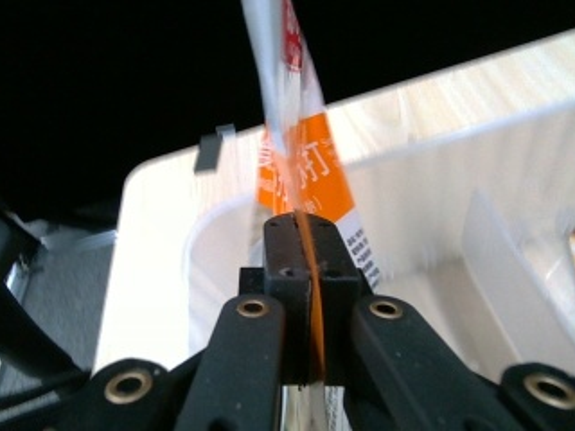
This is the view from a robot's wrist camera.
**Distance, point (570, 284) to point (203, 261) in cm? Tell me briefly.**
It comes to 19.4 cm.

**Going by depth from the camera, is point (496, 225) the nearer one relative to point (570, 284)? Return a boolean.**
True

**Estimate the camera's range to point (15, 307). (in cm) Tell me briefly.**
It's roughly 36.5 cm from the lens.

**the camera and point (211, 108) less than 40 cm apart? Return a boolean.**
False

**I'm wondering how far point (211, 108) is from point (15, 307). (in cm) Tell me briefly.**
Just about 64.2 cm.

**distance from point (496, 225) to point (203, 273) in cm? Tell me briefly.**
Around 13.7 cm.

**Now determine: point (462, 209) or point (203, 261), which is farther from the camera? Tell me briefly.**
The more distant is point (462, 209).

